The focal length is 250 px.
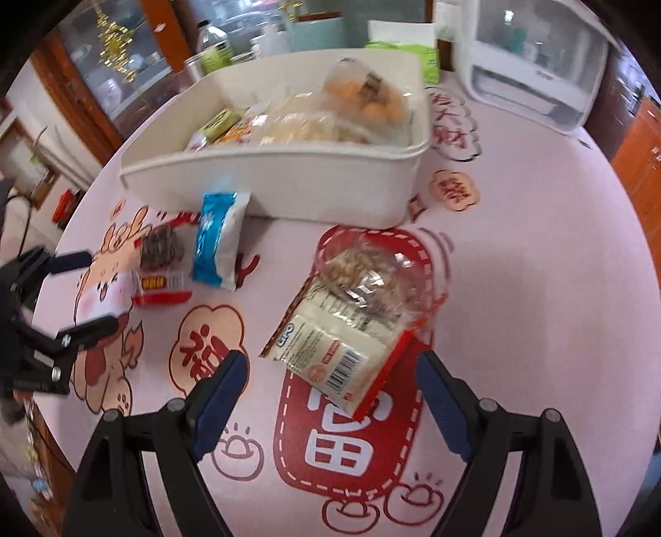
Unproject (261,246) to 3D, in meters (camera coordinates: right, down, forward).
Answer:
(-0.060, -0.032, 0.208)

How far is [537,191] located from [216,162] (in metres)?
0.320

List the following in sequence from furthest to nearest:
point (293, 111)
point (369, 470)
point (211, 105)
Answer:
point (211, 105), point (293, 111), point (369, 470)

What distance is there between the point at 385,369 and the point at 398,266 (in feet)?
0.221

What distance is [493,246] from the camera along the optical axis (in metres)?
0.182

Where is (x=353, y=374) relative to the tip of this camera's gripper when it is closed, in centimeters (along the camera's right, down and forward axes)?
(1.2, 1.8, 1.7)

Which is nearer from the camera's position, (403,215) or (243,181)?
(243,181)

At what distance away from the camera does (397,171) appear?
130 mm

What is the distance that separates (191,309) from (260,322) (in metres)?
0.069

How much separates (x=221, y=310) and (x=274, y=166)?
11.7cm

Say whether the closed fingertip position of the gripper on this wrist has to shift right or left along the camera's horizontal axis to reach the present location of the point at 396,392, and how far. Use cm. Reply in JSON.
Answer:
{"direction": "right", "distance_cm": 4.2}

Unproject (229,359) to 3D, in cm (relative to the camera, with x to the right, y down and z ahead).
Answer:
(-4.4, 3.3, 10.0)

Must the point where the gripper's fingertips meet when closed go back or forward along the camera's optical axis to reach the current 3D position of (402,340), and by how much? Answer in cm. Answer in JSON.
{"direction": "forward", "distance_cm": 2.3}

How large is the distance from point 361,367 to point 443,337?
63 millimetres

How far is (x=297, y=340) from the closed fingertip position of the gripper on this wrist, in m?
0.036

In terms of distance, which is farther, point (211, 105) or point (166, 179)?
point (211, 105)

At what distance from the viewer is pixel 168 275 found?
7.74 inches

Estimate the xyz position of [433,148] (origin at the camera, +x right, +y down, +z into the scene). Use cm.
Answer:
(11.5, -15.3, 23.7)

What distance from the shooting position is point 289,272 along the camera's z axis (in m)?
0.194

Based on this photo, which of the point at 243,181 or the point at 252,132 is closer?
the point at 252,132

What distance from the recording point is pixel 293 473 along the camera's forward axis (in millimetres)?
135

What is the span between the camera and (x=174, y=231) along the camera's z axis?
214 millimetres

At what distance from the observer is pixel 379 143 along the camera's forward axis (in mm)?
185

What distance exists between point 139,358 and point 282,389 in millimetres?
149

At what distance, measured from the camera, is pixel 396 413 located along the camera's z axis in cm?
14.5

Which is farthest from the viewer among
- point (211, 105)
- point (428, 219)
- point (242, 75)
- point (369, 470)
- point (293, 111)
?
point (211, 105)

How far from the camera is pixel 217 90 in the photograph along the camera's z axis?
0.930 feet
